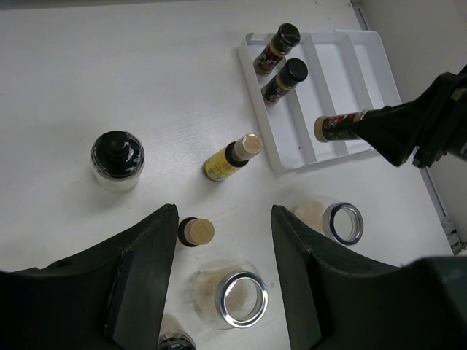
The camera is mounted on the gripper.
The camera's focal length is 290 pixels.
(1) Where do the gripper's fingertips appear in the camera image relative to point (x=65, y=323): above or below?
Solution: Above.
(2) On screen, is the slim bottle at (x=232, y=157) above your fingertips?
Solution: Yes.
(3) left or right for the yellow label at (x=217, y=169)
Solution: Left.
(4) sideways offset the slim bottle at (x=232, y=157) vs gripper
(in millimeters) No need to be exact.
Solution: Right by 2 millimeters.
